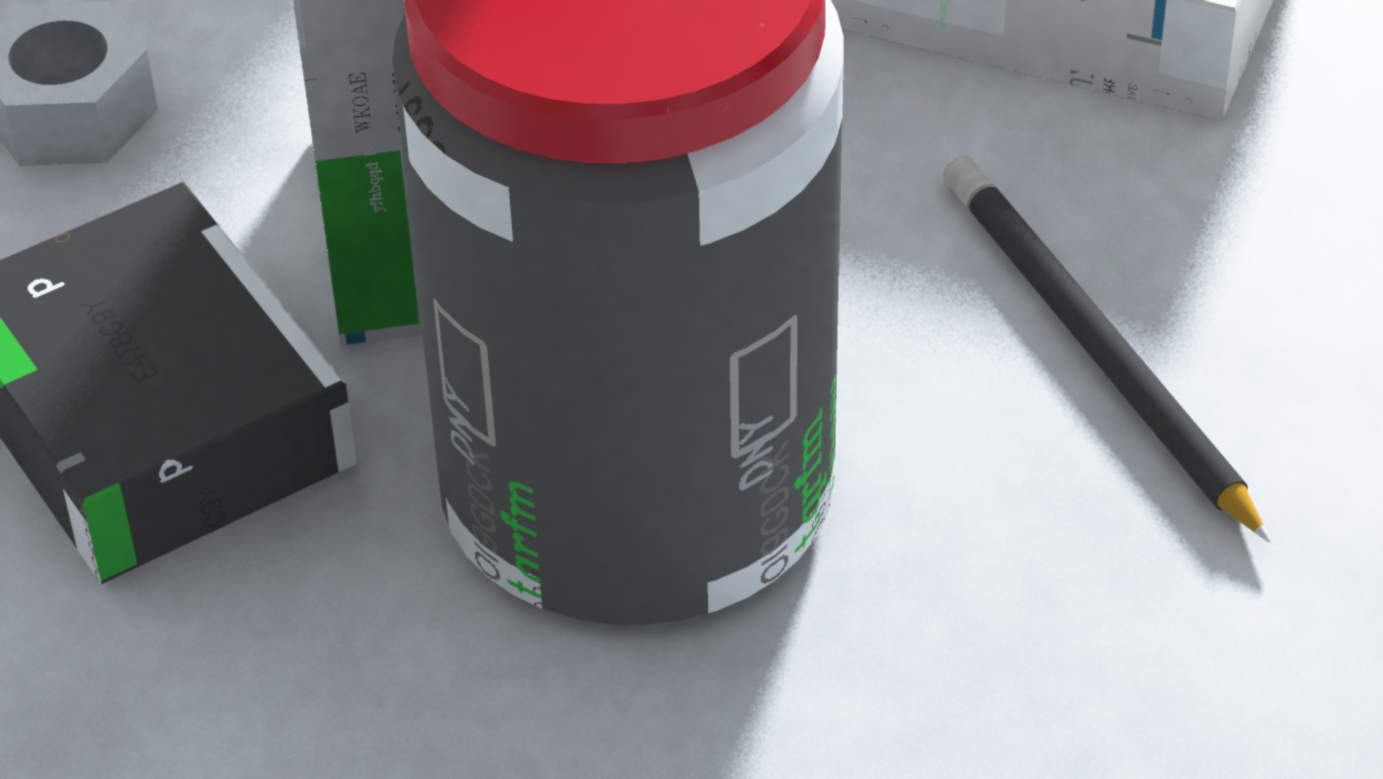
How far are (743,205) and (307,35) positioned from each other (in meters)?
0.128

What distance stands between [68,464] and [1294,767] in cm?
27.0

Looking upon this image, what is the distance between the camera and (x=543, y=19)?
62.6 centimetres

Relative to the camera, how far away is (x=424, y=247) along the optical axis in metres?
0.663

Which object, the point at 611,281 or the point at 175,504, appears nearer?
the point at 611,281

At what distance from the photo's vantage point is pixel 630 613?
2.323 ft

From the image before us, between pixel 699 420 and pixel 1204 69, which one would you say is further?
pixel 1204 69

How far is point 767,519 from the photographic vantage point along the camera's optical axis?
2.303 feet

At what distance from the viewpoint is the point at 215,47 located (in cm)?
85.4

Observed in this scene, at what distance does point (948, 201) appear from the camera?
2.654ft

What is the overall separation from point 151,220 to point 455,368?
124 millimetres

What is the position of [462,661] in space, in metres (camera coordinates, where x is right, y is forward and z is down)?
(-0.049, 0.712, 0.059)

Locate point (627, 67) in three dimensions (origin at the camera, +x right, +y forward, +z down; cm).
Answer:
(-1.2, 61.6, -6.0)

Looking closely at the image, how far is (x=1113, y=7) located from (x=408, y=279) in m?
0.190

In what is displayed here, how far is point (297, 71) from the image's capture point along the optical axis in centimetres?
84.7

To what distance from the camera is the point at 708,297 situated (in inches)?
25.32

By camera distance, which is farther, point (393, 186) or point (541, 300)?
point (393, 186)
